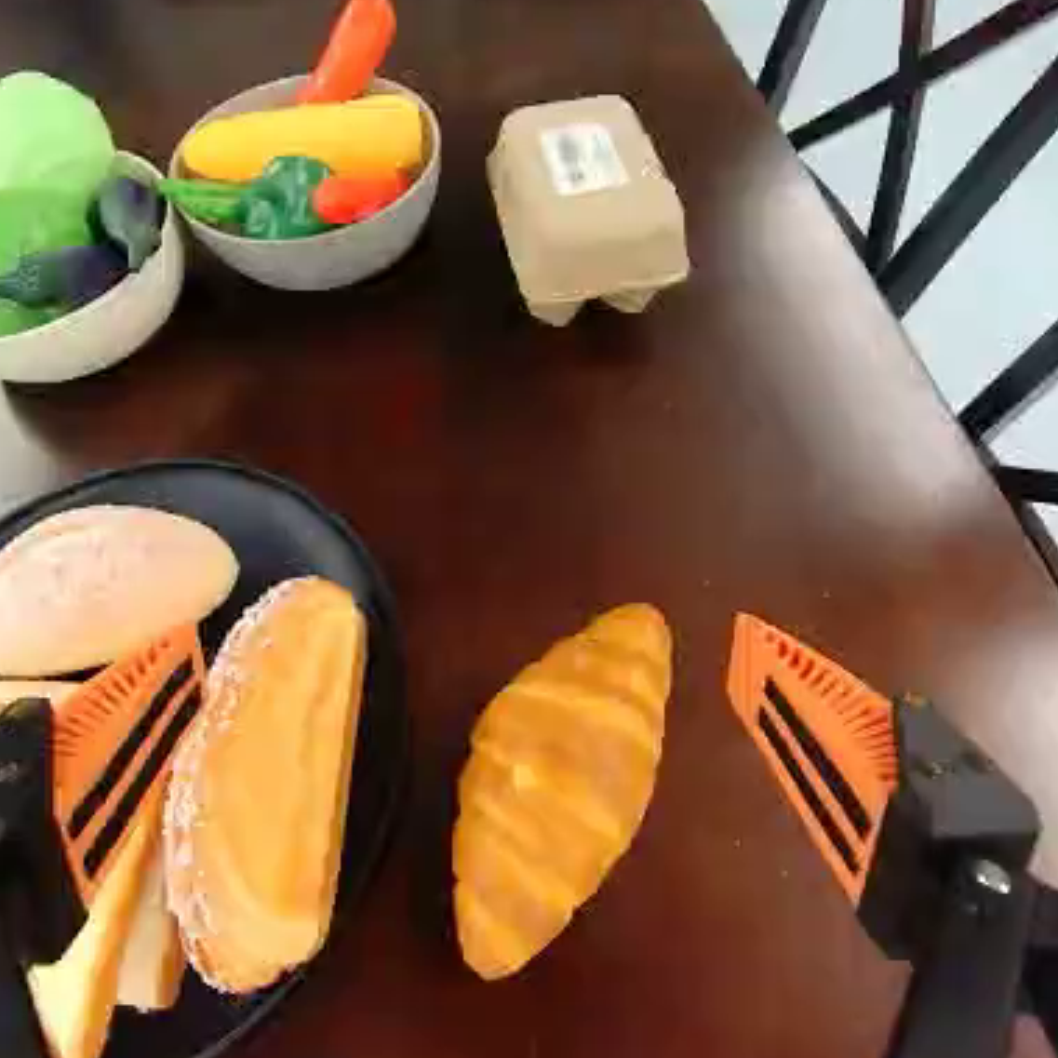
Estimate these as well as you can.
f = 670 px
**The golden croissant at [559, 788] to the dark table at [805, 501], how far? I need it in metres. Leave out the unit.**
0.192

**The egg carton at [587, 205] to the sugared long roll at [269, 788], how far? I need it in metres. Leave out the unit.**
0.312

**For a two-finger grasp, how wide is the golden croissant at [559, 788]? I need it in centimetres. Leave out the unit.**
6.5

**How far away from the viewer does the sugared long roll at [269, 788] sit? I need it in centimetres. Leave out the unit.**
22.3

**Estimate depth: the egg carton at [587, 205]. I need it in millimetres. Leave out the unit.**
356

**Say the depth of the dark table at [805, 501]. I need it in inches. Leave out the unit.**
12.9

